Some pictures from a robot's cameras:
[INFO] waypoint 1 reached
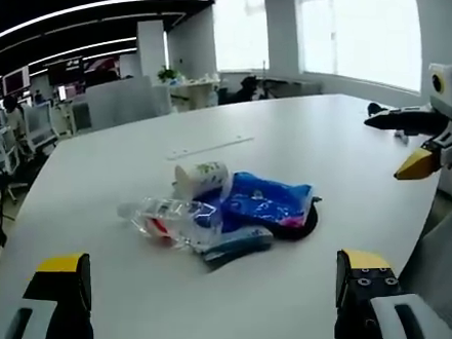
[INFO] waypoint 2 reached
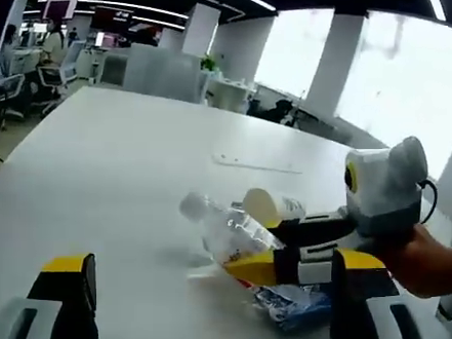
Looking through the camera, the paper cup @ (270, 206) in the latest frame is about 0.3 m away.
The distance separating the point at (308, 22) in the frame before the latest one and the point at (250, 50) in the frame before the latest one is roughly 1.3 m.
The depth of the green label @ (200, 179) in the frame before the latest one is 0.4 m.
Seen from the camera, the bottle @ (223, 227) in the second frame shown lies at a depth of 0.2 m.
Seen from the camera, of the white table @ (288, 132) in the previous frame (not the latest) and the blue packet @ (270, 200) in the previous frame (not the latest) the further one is the white table.
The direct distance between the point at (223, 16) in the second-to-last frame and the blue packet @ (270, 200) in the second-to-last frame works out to 4.6 m.
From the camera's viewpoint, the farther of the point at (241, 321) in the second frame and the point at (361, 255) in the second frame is the point at (241, 321) in the second frame.
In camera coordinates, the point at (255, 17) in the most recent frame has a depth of 4.4 m.
